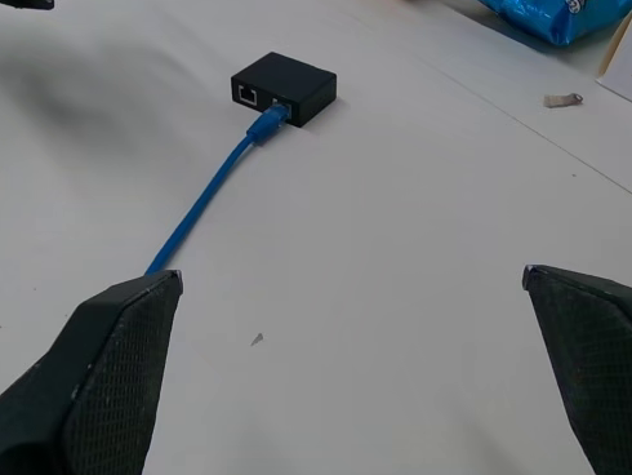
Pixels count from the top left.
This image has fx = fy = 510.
Query: Is the box at pixel (283, 87) nearer to the point the photo was taken from than the surface at (457, 438)? Answer yes or no.
Result: no
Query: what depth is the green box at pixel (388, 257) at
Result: No green box in view, so I can't say.
